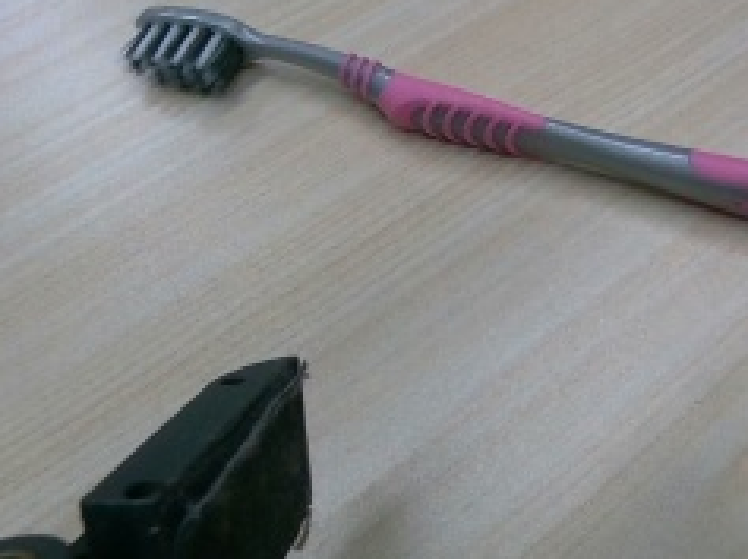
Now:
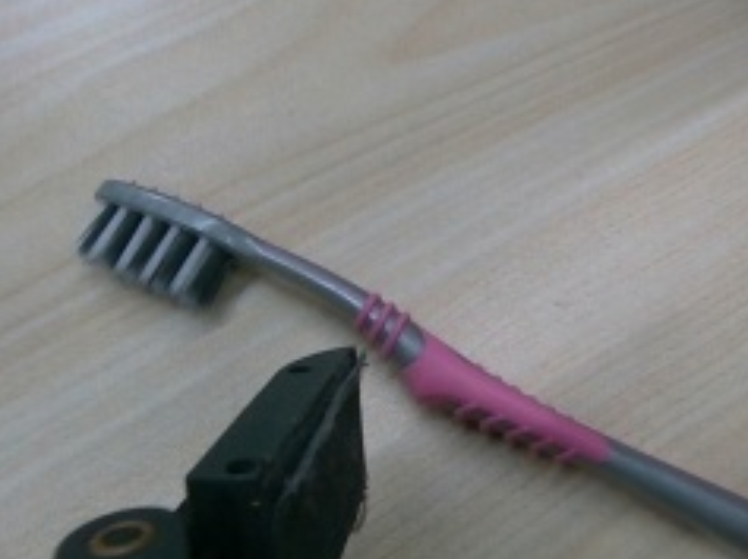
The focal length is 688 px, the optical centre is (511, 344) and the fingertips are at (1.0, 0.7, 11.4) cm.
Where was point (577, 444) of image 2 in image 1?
[519, 122]
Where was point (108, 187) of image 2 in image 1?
[147, 13]
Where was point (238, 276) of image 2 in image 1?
[251, 72]
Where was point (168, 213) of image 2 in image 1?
[191, 19]
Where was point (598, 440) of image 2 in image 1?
[535, 117]
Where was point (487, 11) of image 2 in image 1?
out of view
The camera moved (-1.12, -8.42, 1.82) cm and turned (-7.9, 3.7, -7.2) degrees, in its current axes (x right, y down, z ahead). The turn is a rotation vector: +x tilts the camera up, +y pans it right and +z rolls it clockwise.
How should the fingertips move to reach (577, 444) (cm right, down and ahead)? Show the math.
Same point in image 1: (519, 122)
Lens distortion: small
Corrected for the turn = (519, 122) rotated by (7.9, -3.7, 7.2) degrees = (509, 12)
Disparity in y = 12 − 444 = -432 px
Pixels from centre = 12 − 344 = -332 px
Depth = (focal length × move down − pixels from centre × move ahead) ÷ disparity = (688 × (-8.42) − (-332) × 1.82) ÷ (-432) = (-5792.96 − (-604.24)) ÷ (-432) = -5188.72 ÷ (-432) = 12.0 cm
Right of the camera = (x − centre x) × depth ÷ focal length = (577 − 511) × 12.0 ÷ 688 = 1.2 cm
Down from the camera = (y − centre y) × depth ÷ focal length = (444 − 344) × 12.0 ÷ 688 = 1.7 cm
From the fingertips = (right, down, depth) − fingertips = (1.2, 1.7, 12.0) − (1.0, 0.7, 11.4) = (0.2, 1.0, 0.6) cm
Between the fingers? maybe
